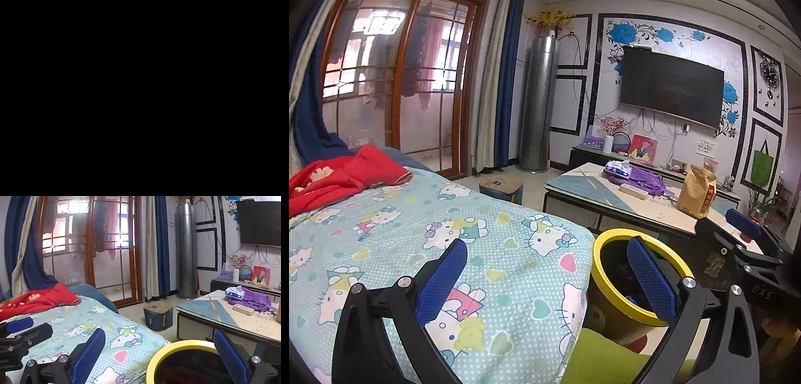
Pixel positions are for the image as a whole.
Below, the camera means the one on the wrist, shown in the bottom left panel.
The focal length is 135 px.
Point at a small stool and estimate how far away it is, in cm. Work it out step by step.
Location: (158, 315)
Opposite edges: (144, 318), (173, 314)
Size in pixels = √((173 - 144)² + (318 - 314)²) = 29 px
True size ≈ 32.0 cm
Distance = focal length × true size / size in pixels = 135 × 32.0 / 29 = 149.0 cm
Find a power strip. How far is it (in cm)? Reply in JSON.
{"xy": [243, 309], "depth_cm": 77.4}
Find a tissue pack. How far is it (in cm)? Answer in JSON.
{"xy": [234, 291], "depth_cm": 95.6}
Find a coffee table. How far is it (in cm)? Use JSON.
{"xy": [259, 324], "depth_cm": 60.3}
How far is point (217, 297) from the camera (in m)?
1.13
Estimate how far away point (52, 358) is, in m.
0.23
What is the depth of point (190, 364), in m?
0.39
